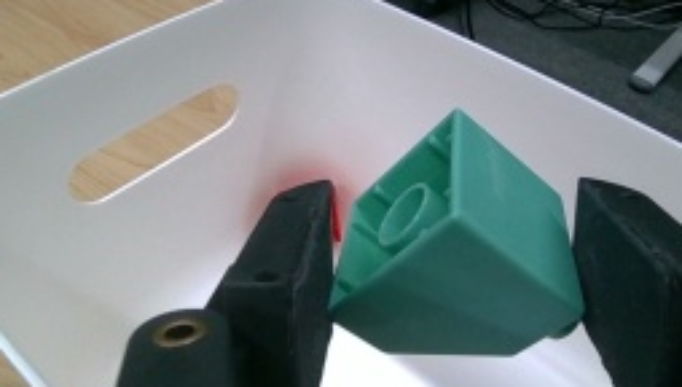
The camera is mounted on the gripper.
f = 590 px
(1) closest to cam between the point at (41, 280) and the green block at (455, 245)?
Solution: the green block at (455, 245)
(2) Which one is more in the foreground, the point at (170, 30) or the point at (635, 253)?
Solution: the point at (635, 253)
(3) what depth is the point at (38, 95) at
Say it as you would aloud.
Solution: eight inches
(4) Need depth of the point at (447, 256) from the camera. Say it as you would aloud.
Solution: three inches
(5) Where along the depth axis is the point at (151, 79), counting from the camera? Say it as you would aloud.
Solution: nine inches
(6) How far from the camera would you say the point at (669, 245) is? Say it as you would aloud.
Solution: three inches
